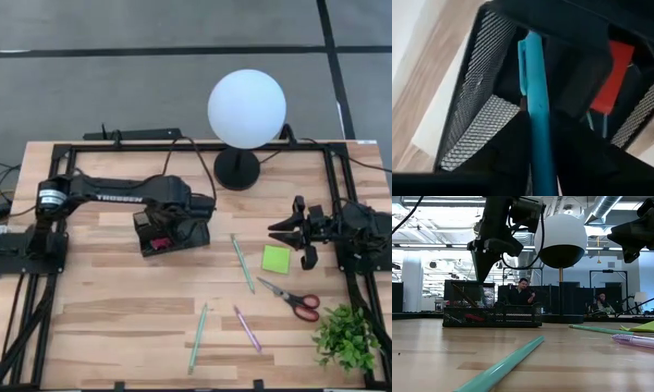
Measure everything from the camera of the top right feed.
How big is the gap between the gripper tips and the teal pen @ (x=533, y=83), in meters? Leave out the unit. 0.021
